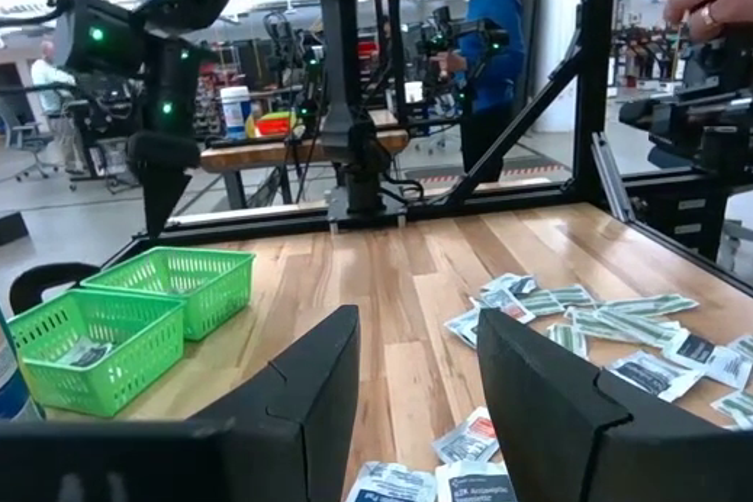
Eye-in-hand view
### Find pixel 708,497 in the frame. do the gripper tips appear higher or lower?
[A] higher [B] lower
A

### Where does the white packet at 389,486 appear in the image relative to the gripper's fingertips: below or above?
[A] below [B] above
A

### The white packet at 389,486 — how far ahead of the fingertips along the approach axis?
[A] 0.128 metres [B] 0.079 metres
A

